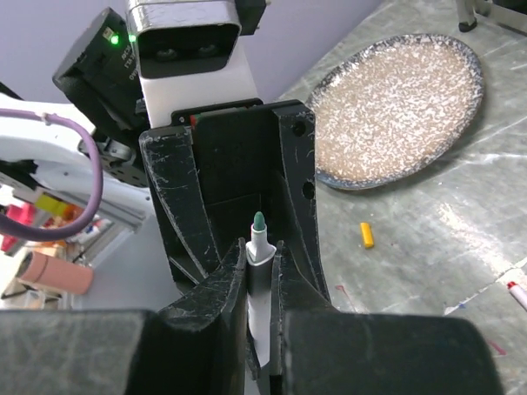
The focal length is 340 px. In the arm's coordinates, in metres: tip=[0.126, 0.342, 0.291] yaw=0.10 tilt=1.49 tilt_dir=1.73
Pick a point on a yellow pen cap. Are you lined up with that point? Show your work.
Yellow pen cap: at (367, 234)
Where the gripper would land if lowered vertically: (436, 355)
Error right in the picture ≈ -0.045 m
Error up in the picture ≈ 0.144 m
Picture right, in the arm's axes = (cos(yaw), sin(yaw)) = (cos(0.10), sin(0.10)) = (0.995, 0.100)
Picture up, in the arm's axes = (-sin(yaw), cos(yaw)) = (-0.100, 0.995)
Move = error right · picture right + error up · picture up = -0.045 · (0.995, 0.100) + 0.144 · (-0.100, 0.995) = (-0.059, 0.139) m
Target = tip + move = (0.126, 0.342) + (-0.059, 0.139) = (0.067, 0.481) m
Distance to move = √((-0.059)² + 0.139²) = 0.151 m
Lined up (within 0.02 m)? 0.151 ≥ 0.02, so no
